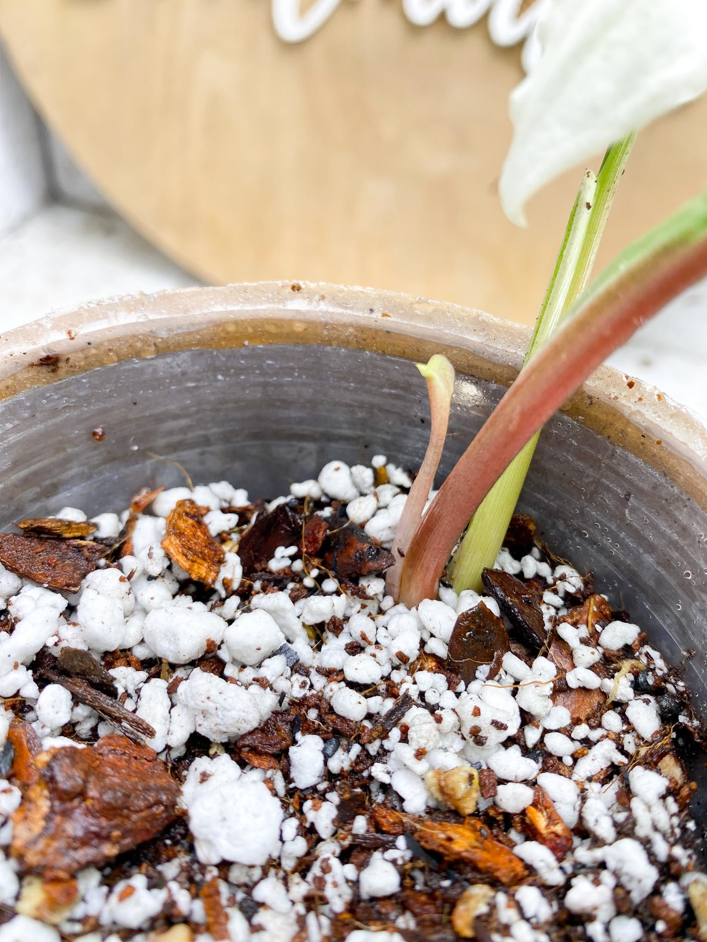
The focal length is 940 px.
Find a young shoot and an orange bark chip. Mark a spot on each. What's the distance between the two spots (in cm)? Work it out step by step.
Young shoot: at (429, 464), depth ≈ 11.3 cm
Orange bark chip: at (192, 543), depth ≈ 12.4 cm
Offset across the image ≈ 3.2 cm
Depth offset = 12.4 - 11.3 = 1.1 cm
Distance = √(offset across the image² + depth offset²) = √(3.2² + 1.1²) = 3.4 cm
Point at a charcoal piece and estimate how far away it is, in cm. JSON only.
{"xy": [516, 605], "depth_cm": 11.8}
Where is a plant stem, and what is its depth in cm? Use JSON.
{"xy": [545, 326], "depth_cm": 11.1}
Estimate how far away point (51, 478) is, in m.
0.12
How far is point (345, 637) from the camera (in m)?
0.12
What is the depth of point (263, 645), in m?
0.11
